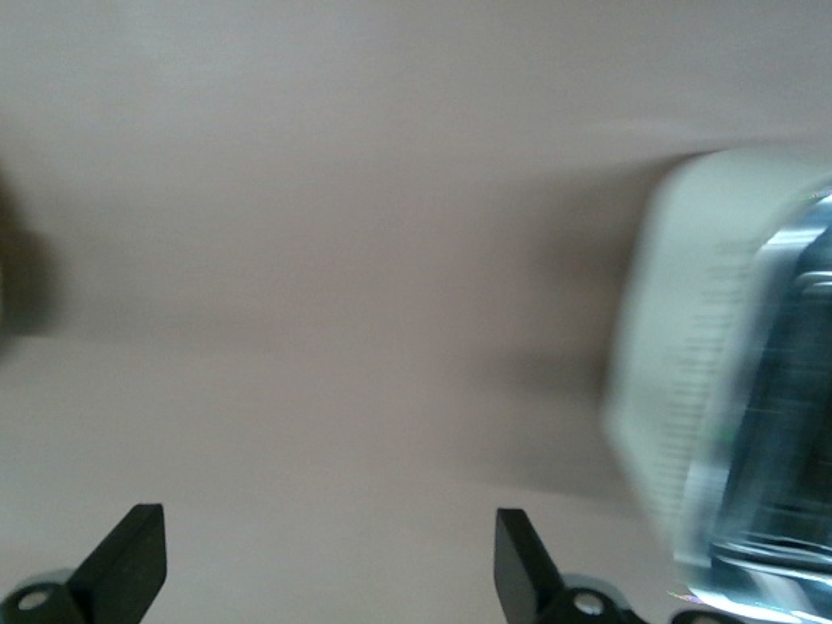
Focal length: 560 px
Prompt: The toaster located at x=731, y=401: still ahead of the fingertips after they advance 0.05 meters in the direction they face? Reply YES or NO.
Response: YES

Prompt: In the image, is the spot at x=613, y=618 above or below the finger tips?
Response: Below

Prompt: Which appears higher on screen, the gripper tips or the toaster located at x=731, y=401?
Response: The toaster located at x=731, y=401

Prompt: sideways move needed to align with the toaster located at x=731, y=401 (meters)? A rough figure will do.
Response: Right by 0.19 meters

